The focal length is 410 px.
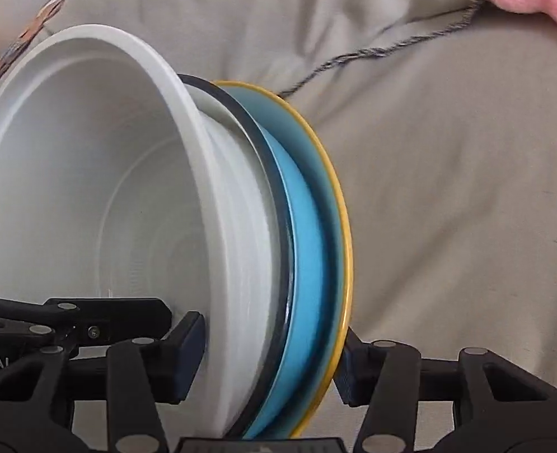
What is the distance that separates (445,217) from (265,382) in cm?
25.3

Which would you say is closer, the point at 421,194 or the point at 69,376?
the point at 69,376

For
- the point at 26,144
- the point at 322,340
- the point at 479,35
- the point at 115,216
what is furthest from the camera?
the point at 479,35

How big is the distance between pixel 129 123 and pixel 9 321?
0.254ft

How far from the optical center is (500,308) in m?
0.249

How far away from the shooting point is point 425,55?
0.402 m

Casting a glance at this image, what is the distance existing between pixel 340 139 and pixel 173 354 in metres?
0.349

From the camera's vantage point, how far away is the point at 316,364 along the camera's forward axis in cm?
10.1

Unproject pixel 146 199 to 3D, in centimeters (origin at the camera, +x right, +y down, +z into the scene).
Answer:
(-5.0, -1.0, 15.4)

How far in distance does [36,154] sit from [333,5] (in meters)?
0.408

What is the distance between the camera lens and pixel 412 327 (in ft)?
0.920

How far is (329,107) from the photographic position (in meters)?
0.448

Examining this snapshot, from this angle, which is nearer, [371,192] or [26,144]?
[26,144]

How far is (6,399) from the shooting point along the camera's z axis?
2.55 inches

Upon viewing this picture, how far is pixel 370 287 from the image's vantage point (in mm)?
316

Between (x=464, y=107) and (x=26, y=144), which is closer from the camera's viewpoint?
(x=26, y=144)

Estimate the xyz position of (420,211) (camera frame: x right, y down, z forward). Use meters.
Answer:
(0.112, -0.012, 0.321)

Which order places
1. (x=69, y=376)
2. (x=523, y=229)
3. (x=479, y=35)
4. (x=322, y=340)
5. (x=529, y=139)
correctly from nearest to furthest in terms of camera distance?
(x=69, y=376), (x=322, y=340), (x=523, y=229), (x=529, y=139), (x=479, y=35)

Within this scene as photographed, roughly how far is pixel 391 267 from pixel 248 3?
1.168 ft

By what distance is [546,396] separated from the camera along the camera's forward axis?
0.065 metres

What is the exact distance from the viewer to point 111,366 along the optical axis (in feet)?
0.259

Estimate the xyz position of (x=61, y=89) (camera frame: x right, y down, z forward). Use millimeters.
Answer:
(-72, -46, 122)

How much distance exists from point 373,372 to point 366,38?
451 mm
